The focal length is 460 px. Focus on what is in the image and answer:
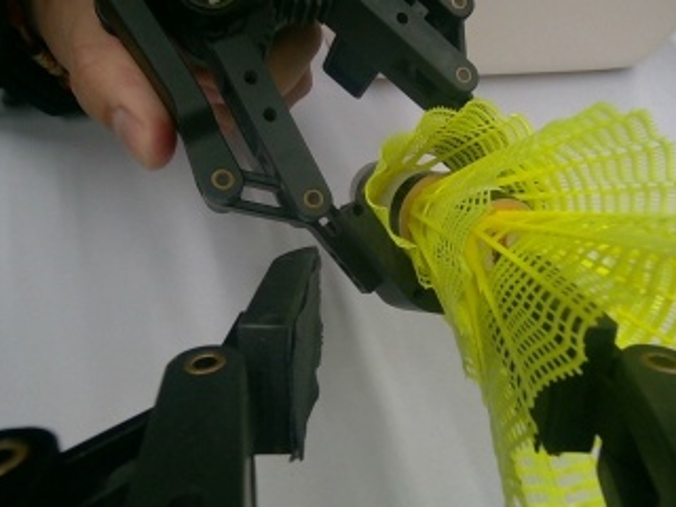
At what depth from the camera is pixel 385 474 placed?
7.10 inches

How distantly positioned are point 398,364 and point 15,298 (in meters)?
0.158

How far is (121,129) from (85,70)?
20 millimetres

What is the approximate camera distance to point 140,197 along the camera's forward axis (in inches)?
8.57

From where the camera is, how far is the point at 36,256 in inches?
7.83

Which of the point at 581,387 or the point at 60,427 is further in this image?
the point at 60,427

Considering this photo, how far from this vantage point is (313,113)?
0.257 meters

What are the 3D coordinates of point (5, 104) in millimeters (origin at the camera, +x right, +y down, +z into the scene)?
(-158, -71, 229)

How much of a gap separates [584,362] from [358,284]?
6.9cm

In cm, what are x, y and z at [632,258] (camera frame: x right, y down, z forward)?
(5.7, 0.1, 8.4)

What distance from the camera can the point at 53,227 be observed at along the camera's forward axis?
0.674 feet

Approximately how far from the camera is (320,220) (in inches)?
4.73

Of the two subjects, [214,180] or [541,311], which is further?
[214,180]

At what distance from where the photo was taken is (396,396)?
0.638ft

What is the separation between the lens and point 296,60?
15.5 centimetres

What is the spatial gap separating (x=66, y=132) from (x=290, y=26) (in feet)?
0.464

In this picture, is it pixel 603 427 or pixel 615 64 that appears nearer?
pixel 603 427

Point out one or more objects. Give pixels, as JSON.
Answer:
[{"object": "skirt", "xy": [575, 263]}]
